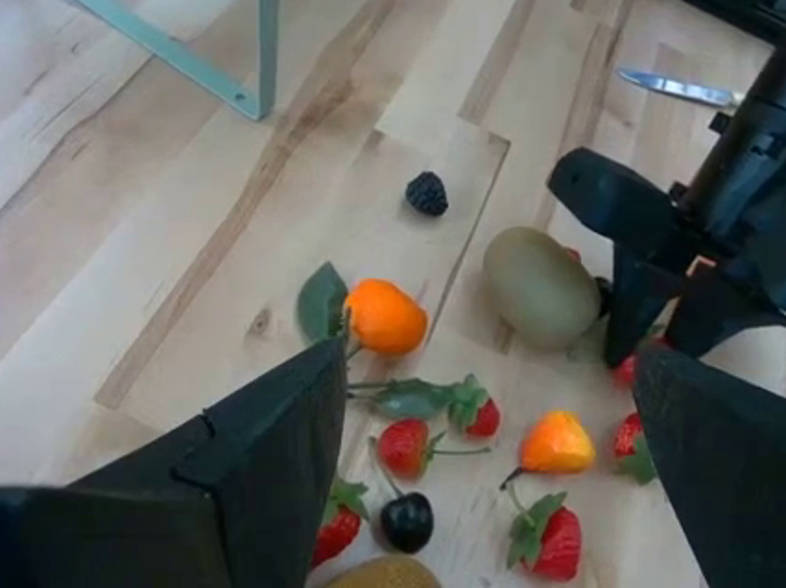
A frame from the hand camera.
Would you say the round orange seen at (390, 321) is wider than 20 millimeters?

Yes.

Distance from the black berry seen at (427, 190) to the round orange seen at (390, 321)?

102 millimeters.

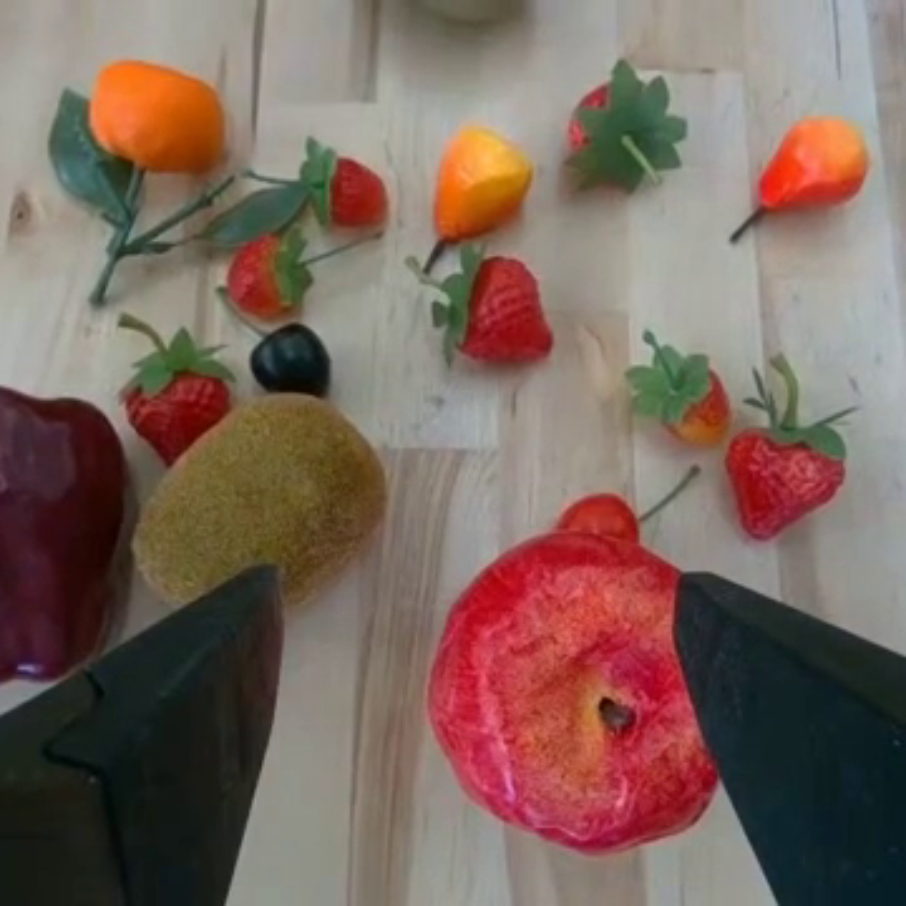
Distance from the large magenta-red fruit seen at (559, 700) to the dark maroon apple seen at (1, 494)?

148 millimeters.

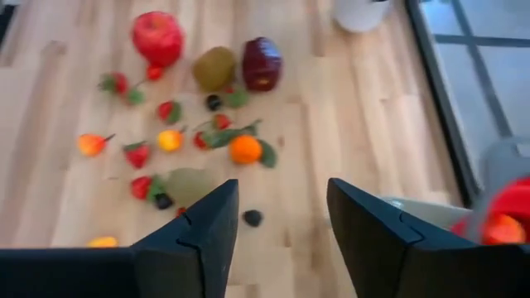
Distance from the round yellow-orange fruit seen at (245, 149) to the strawberry seen at (135, 150)?

149 millimeters.

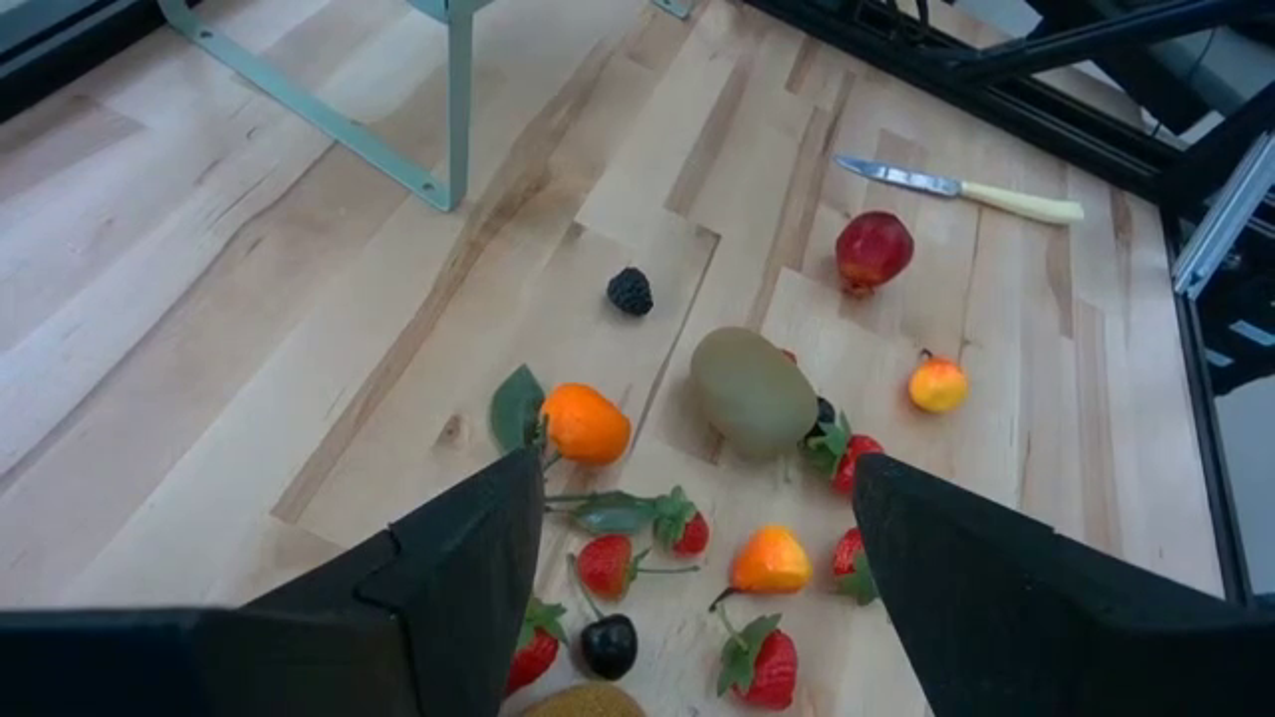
Distance from the bumpy black berry seen at (630, 287) to the fruit seen at (873, 241)?

162 millimeters.

